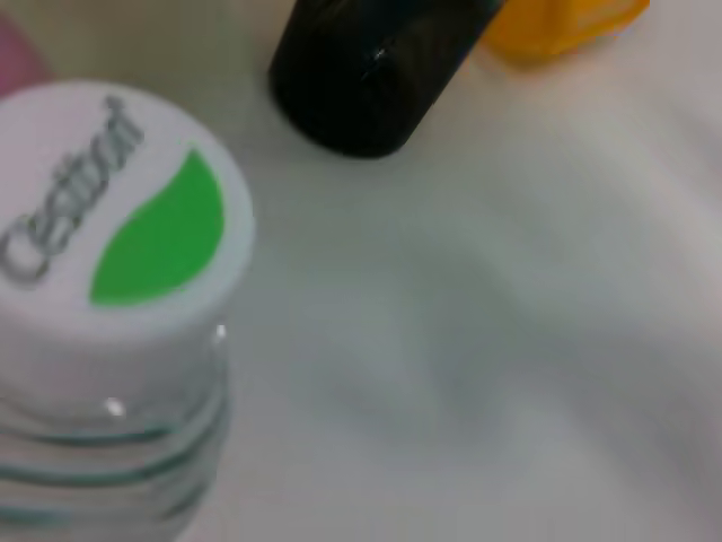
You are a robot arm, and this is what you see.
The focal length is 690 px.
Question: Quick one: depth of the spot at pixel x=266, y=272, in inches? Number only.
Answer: 11.6

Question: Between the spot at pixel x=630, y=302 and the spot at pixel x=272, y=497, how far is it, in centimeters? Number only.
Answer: 23.6

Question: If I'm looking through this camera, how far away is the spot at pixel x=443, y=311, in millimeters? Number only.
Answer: 325

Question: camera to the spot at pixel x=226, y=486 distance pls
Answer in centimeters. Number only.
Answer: 24.3

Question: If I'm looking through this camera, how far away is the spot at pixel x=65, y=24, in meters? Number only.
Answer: 0.317

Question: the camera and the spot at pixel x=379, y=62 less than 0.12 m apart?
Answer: no

